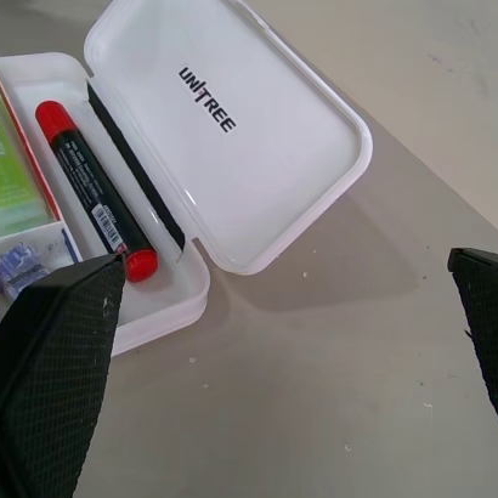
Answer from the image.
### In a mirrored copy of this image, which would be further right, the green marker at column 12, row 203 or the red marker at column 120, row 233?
the green marker

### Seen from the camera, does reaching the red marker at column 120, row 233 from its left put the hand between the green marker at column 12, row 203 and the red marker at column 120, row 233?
yes

